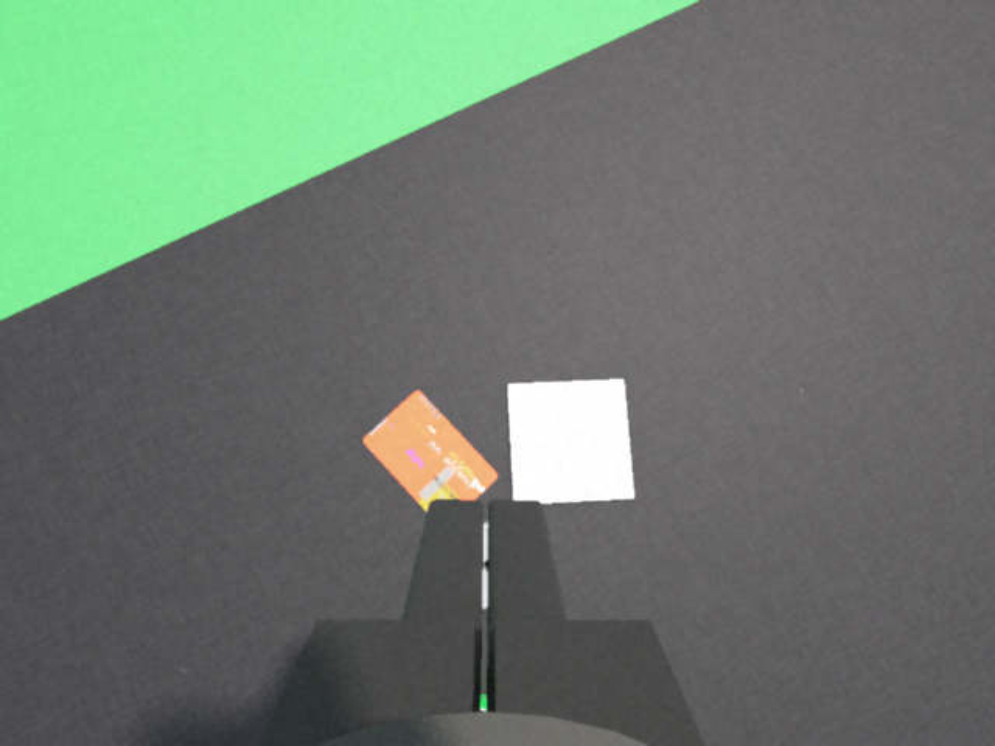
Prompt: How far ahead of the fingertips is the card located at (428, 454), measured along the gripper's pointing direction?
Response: 25.5 cm.

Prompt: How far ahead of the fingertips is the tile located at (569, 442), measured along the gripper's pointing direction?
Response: 25.8 cm.

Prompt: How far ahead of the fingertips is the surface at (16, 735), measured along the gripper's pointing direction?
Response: 18.1 cm.

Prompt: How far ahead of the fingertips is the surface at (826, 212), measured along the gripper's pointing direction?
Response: 33.7 cm.

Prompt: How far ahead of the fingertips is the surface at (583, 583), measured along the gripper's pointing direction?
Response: 22.5 cm.

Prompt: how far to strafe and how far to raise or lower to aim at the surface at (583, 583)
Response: 6.7 cm to the right, then 15.8 cm down.

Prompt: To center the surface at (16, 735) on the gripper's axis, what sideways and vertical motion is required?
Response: 30.3 cm to the left, then 23.4 cm down.

